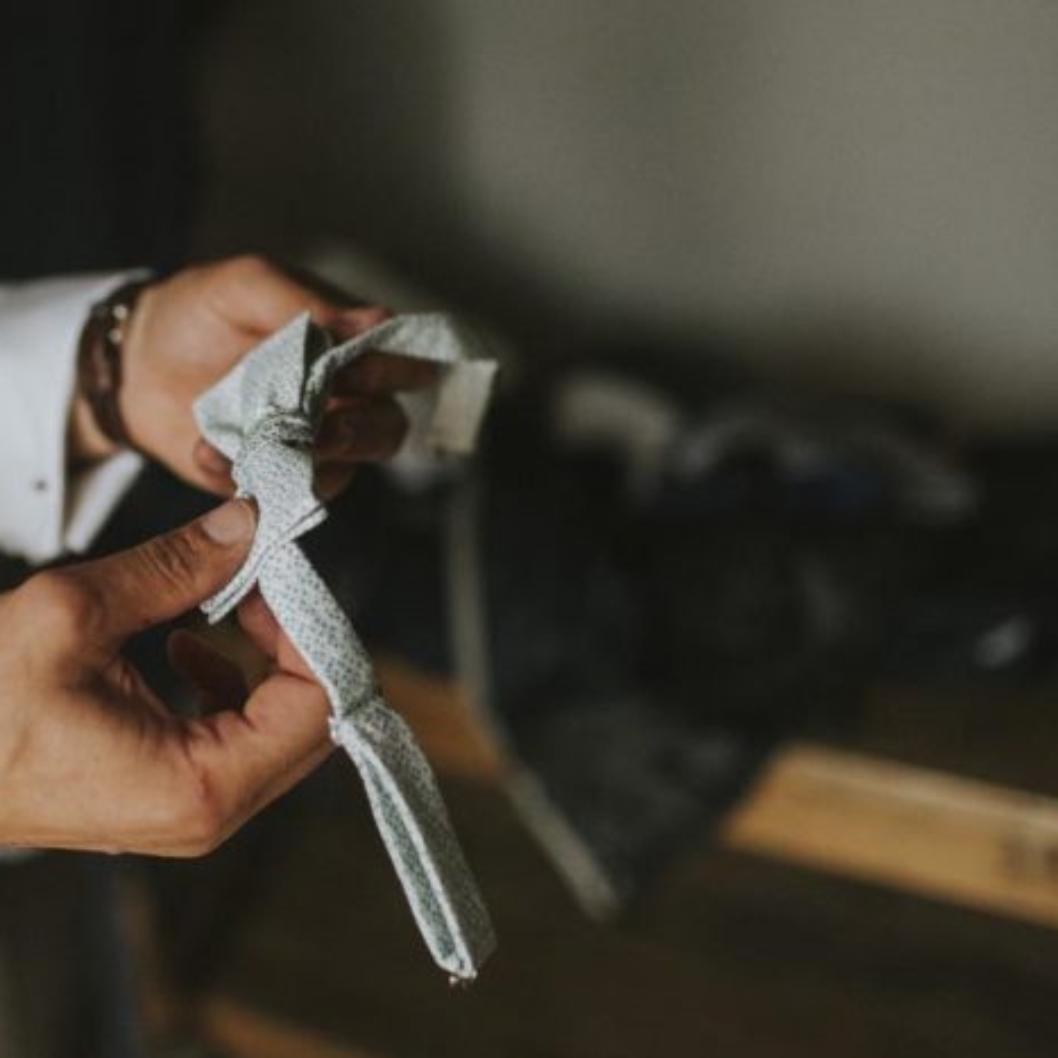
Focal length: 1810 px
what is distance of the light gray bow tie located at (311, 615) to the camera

0.432 m

